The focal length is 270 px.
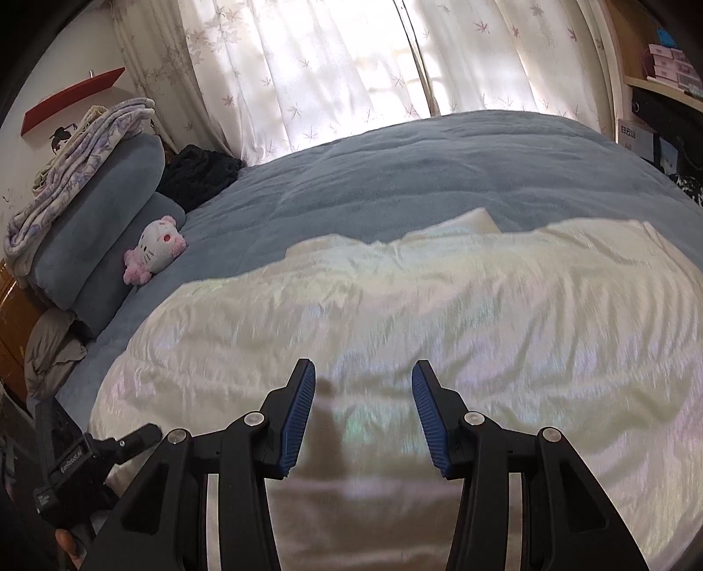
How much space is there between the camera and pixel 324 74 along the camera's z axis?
3.546 ft

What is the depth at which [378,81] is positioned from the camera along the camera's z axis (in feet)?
3.570

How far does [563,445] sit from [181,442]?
0.115m

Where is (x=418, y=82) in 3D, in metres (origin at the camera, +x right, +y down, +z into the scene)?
(0.312, -1.118, 1.057)

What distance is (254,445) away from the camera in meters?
0.067

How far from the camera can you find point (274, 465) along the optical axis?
0.063 meters

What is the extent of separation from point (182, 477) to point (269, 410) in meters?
0.039

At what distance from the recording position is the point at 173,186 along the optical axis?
1232mm

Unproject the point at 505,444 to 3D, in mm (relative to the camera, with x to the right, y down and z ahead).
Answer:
(42, 42, 61)

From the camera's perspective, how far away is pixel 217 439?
0.069 meters

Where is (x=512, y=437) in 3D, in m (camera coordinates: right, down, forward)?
(0.049, 0.044, 0.068)

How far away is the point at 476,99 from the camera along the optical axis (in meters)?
1.043

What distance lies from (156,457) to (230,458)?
0.026 metres

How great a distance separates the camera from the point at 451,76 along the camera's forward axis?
3.278ft

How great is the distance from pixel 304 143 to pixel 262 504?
165.0 cm

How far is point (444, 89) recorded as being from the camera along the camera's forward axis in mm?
1056
